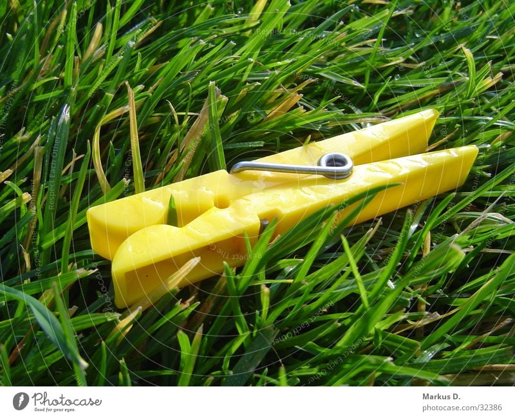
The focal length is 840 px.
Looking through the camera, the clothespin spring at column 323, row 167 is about 0.158 m away.
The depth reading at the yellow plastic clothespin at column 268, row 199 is 0.155 m.
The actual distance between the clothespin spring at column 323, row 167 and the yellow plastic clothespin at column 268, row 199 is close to 0.013 m.
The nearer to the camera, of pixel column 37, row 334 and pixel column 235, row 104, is pixel column 37, row 334.
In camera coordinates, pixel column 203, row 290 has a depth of 0.154 m.
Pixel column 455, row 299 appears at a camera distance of 0.159 m.
